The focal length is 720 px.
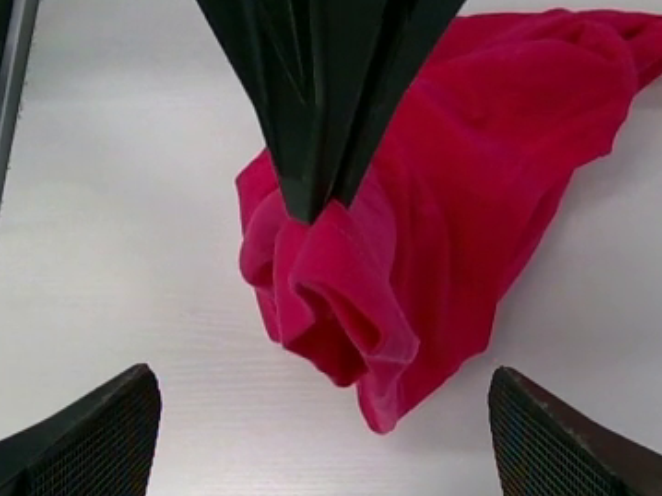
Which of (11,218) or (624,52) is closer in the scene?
(624,52)

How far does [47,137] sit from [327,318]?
41.5 cm

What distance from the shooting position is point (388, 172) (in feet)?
1.317

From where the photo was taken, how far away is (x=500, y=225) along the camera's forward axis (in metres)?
0.405

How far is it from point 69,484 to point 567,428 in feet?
0.243

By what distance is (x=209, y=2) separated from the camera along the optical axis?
15.8 centimetres

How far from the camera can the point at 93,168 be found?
1.639 feet

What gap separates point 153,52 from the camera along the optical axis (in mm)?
530

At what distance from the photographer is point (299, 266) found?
155 millimetres

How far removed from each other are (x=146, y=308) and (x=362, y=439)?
16.0 centimetres

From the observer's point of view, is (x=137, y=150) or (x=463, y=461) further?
(x=137, y=150)

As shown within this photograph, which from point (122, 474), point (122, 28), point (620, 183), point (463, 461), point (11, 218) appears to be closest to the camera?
point (122, 474)

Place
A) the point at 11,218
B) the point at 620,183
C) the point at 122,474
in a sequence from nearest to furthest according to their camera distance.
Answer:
the point at 122,474, the point at 620,183, the point at 11,218

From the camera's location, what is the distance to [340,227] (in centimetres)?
16.3

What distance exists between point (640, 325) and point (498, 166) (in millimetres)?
126

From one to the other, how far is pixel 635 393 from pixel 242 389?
22.8 cm

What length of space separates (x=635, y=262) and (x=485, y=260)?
0.329 ft

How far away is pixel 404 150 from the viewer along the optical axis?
41.7 cm

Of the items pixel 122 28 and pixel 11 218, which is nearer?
pixel 11 218

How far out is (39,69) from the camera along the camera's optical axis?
0.536 meters

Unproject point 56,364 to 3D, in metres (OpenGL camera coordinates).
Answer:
(-0.173, -0.073, -0.450)

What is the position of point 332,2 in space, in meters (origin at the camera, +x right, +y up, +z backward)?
(0.000, 0.040, -0.121)

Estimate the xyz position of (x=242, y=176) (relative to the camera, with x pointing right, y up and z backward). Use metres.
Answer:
(-0.055, 0.044, -0.451)
